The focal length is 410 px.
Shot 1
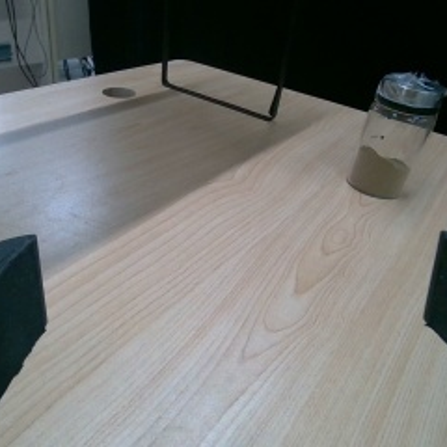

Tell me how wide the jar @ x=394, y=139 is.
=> 0.058 metres
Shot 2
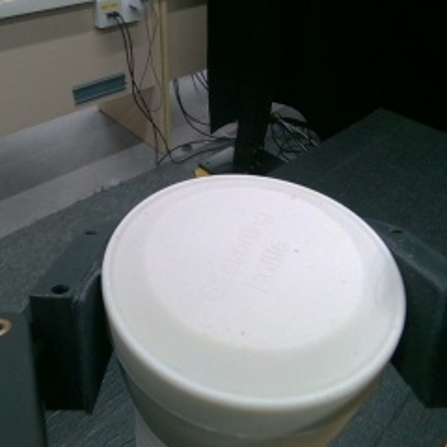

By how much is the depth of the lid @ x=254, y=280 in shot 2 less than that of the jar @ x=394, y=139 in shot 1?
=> 0.332 metres
